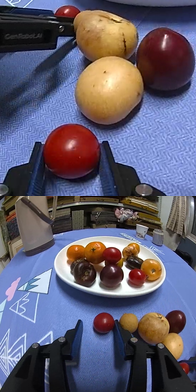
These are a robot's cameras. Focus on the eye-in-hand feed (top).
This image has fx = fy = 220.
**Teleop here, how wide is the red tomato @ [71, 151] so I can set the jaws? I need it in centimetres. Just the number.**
3.0

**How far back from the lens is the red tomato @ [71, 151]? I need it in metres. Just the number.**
0.106

